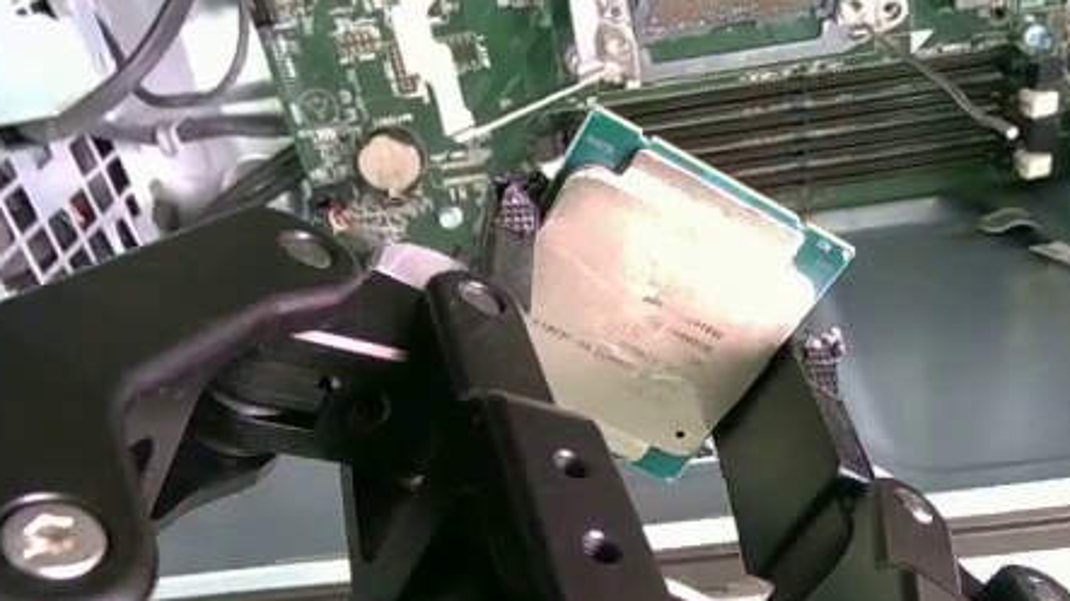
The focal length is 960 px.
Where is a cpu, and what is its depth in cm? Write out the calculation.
Location: (663, 300)
Edges: (534, 234), (762, 366)
Apparent size = √((762 - 534)² + (366 - 234)²) = 263 px
Actual size ≈ 4.2 cm
Depth = focal length × actual size / apparent size = 960 × 4.2 / 263 = 15.3 cm
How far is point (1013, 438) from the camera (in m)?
0.224
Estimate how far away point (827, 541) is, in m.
0.127
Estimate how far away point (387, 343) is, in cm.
11.0
